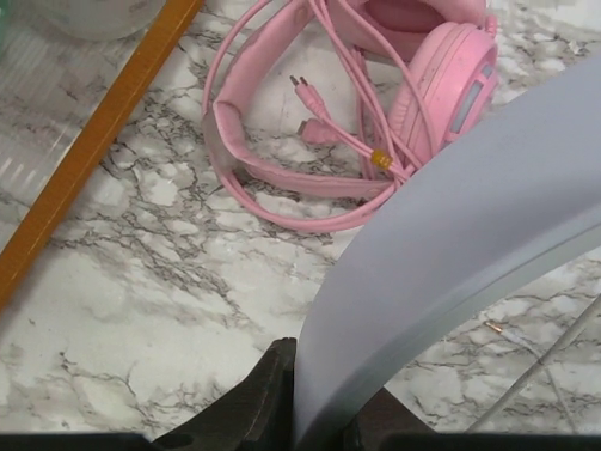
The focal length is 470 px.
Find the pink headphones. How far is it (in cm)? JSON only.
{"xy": [446, 36], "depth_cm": 28.1}
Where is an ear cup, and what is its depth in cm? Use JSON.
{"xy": [453, 74], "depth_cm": 27.6}
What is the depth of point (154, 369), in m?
0.360
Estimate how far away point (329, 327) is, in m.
0.090
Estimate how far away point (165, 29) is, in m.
0.342
